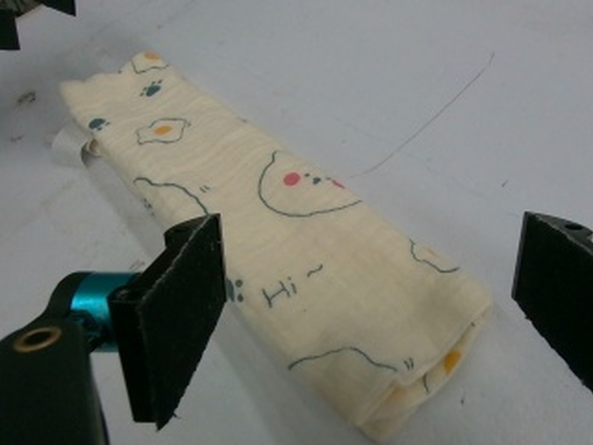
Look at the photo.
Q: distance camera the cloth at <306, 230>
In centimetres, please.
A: 16.9 cm.
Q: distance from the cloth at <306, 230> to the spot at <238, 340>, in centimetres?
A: 5.5 cm.
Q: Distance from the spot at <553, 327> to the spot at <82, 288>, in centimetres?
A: 9.7 cm.
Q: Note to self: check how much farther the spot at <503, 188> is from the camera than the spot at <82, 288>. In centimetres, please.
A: 10.2 cm.
